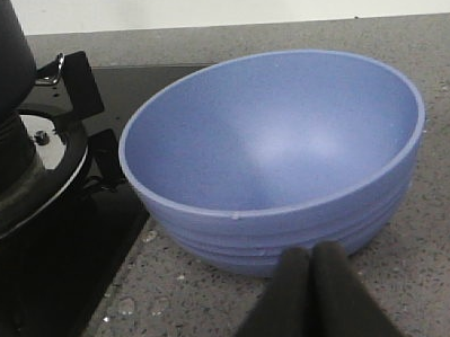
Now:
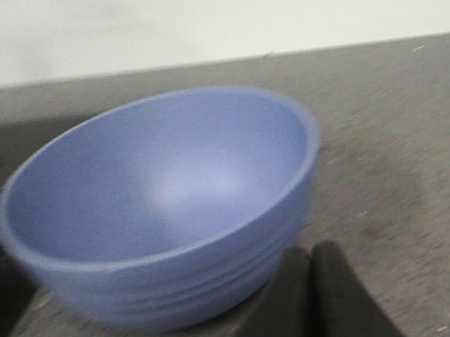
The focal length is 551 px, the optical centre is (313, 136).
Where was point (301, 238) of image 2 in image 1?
[400, 203]
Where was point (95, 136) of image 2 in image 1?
[204, 88]
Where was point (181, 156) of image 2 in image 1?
[280, 113]
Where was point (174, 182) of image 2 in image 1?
[272, 138]
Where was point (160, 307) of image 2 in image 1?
[274, 257]
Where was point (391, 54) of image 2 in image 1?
out of view
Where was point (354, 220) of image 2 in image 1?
out of view
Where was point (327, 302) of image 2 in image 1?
on the gripper
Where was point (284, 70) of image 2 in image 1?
[375, 34]
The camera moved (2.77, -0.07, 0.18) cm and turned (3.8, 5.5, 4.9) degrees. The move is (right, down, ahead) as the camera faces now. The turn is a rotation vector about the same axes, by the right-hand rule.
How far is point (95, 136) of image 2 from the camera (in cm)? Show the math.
In image 1: (204, 88)
Lens distortion: small
With the camera's turn undone = (204, 88) rotated by (-3.8, -5.5, -4.9) degrees = (146, 136)
Shift in x = 146 - 95 = 51 px
Pixels from centre = 146 - 313 = -167 px
Depth = (focal length * move right - pixels from centre * move ahead) / shift = (551 * 2.77 - (-167) * 0.18) / 51 = (1526.27 - (-30.06)) / 51 = 1556.33 / 51 = 30.5 cm
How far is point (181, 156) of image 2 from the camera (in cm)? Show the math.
In image 1: (280, 113)
Lens distortion: small
With the camera's turn undone = (280, 113) rotated by (-3.8, -5.5, -4.9) degrees = (226, 155)
Shift in x = 226 - 181 = 45 px
Pixels from centre = 226 - 313 = -87 px
Depth = (focal length * move right - pixels from centre * move ahead) / shift = (551 * 2.77 - (-87) * 0.18) / 45 = (1526.27 - (-15.66)) / 45 = 1541.93 / 45 = 34.3 cm
